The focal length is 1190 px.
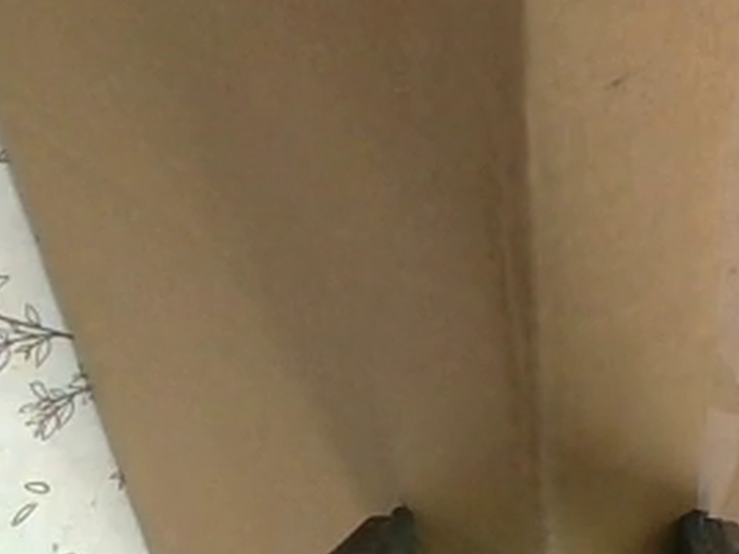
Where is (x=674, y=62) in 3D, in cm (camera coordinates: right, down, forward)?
(2.6, -1.8, 10.0)

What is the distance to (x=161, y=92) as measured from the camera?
0.142 metres

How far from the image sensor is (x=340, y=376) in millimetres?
138

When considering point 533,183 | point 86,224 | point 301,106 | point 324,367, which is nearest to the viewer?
point 533,183

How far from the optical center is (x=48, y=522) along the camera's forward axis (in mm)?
231

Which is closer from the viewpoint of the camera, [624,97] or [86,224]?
[624,97]

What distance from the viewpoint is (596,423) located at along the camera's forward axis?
0.376 feet

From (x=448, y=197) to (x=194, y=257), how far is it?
0.198 feet

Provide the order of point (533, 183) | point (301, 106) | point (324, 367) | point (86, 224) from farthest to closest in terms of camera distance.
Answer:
point (86, 224) > point (324, 367) > point (301, 106) > point (533, 183)

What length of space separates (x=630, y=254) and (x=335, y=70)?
0.031 meters

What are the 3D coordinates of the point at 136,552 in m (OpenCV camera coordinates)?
(-0.046, 0.057, 0.249)

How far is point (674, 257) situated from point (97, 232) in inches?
3.86

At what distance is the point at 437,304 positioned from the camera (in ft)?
0.373

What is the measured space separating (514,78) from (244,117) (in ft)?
0.145

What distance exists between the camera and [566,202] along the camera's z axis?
0.325ft

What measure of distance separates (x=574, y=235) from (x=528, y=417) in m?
0.019

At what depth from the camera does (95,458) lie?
23.4cm

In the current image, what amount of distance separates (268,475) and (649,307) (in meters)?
0.076

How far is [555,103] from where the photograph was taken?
0.307 feet

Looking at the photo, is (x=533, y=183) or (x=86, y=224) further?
(x=86, y=224)

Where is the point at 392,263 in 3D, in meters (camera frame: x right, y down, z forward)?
(0.003, -0.001, 0.117)

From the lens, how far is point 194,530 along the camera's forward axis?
0.215m
